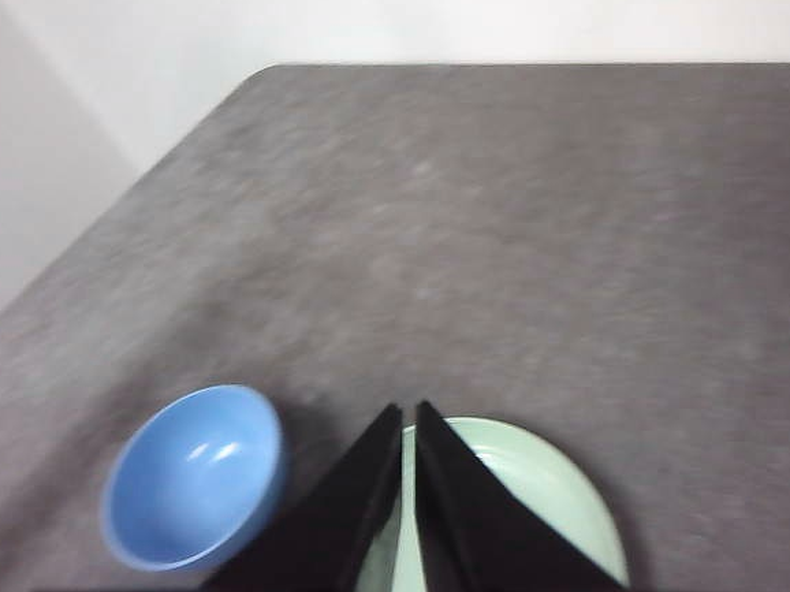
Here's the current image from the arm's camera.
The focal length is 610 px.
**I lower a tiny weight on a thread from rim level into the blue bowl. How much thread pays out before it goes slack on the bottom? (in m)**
0.054 m

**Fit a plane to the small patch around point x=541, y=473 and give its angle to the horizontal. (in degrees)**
45 deg

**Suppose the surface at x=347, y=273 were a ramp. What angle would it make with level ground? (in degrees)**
0 deg

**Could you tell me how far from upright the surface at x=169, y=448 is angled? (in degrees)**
27 deg

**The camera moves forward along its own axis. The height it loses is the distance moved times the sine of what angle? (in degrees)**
44 deg

